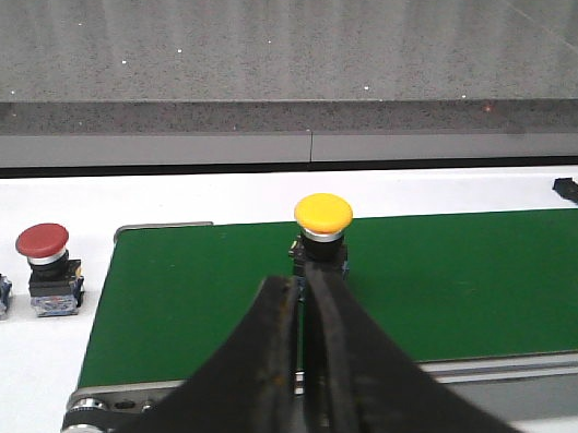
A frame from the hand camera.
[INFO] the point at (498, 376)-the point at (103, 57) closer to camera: the point at (498, 376)
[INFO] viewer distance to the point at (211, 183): 0.62 meters
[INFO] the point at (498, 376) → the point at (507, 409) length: 0.04 meters
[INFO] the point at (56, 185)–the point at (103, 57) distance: 0.18 meters
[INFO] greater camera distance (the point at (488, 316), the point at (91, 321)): the point at (91, 321)
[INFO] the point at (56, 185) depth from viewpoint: 0.62 meters
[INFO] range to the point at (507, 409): 0.38 meters
